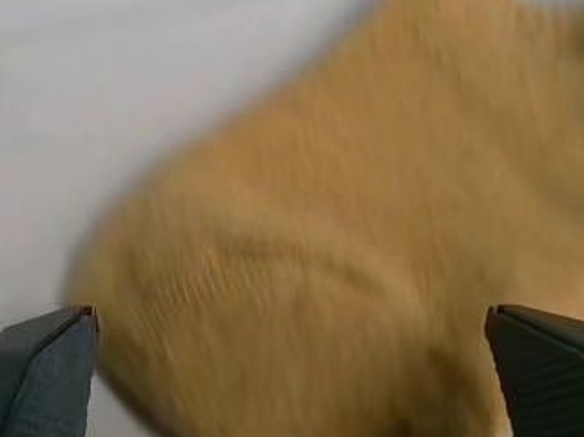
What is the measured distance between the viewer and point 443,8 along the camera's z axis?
0.175m

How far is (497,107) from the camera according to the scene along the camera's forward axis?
15.8 centimetres

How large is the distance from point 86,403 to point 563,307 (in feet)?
0.279

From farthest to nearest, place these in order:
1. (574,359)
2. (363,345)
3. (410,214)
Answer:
(410,214)
(363,345)
(574,359)

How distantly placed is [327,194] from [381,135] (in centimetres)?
2.4

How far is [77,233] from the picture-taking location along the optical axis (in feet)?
0.381

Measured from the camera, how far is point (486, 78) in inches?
6.42

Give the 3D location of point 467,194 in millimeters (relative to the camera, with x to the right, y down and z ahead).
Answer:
(33, -4, 139)

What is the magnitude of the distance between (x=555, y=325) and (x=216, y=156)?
64mm

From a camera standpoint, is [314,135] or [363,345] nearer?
[363,345]

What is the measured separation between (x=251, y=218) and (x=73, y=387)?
0.039m

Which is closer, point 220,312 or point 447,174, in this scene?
point 220,312

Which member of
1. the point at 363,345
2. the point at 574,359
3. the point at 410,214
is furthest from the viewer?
the point at 410,214

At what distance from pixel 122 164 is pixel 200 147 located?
1.5 centimetres

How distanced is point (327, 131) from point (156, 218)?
43 millimetres

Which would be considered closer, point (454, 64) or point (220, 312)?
point (220, 312)

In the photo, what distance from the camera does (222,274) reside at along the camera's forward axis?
104 mm

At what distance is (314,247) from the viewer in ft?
0.364

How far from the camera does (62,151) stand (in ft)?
0.441

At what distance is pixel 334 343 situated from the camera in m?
0.101

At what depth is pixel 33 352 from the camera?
75 mm

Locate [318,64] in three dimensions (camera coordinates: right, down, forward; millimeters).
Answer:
(6, -35, 167)

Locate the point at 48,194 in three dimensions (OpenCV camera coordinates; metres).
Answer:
(-0.043, -0.004, 0.124)
